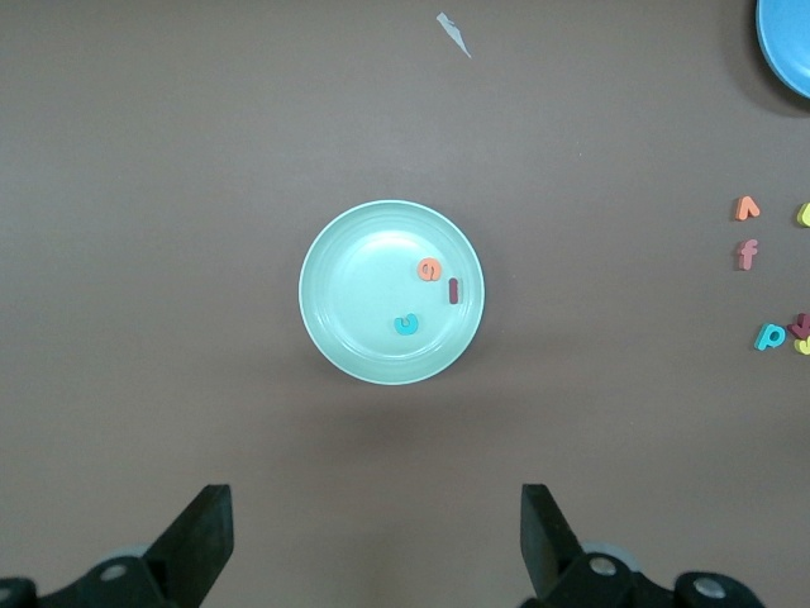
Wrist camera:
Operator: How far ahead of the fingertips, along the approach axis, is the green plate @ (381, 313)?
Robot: ~38.2 centimetres
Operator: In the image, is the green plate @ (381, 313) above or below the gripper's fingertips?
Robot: Above
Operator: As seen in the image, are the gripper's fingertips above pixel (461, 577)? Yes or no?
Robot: Yes
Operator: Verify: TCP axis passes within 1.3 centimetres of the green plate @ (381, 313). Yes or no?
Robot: No
